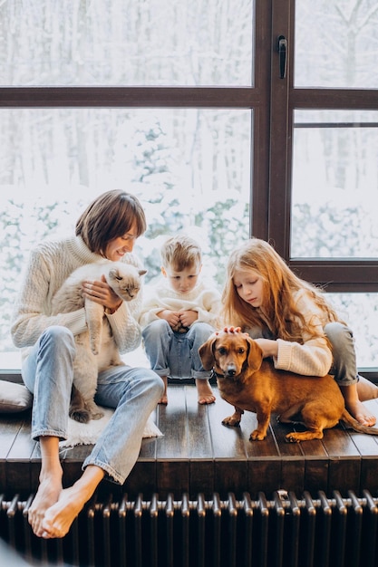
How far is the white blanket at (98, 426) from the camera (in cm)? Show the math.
Endpoints: (59, 446), (162, 432)
Actual size ≈ 33.7 cm
Size in pixels = √((162 − 59)² + (446 − 432)²) = 104 px
Focal length ≈ 680 px
Distance from the camera = focal length × actual size / size in pixels = 680 × 33.7 / 104 = 220.3 cm
